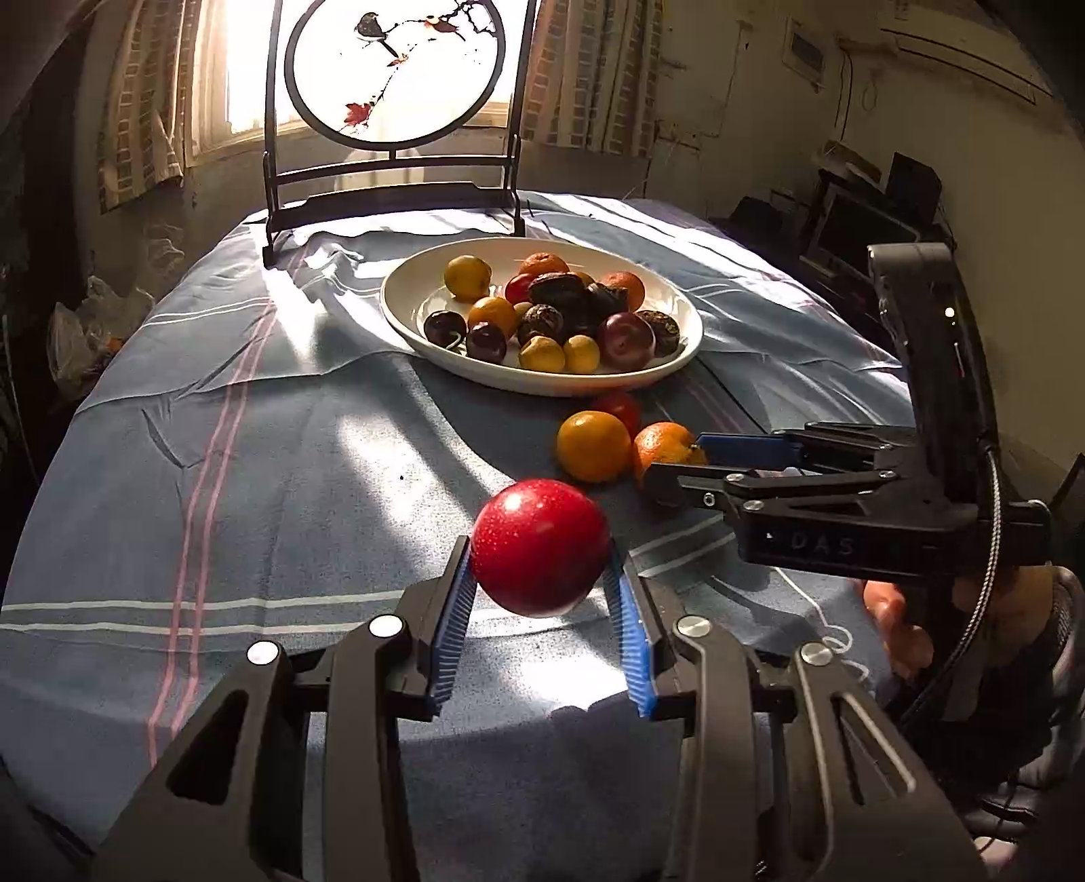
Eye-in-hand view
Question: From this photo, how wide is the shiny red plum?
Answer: Around 0.037 meters across.

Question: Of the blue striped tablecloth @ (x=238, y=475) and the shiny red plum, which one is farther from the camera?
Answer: The blue striped tablecloth lies farther out.

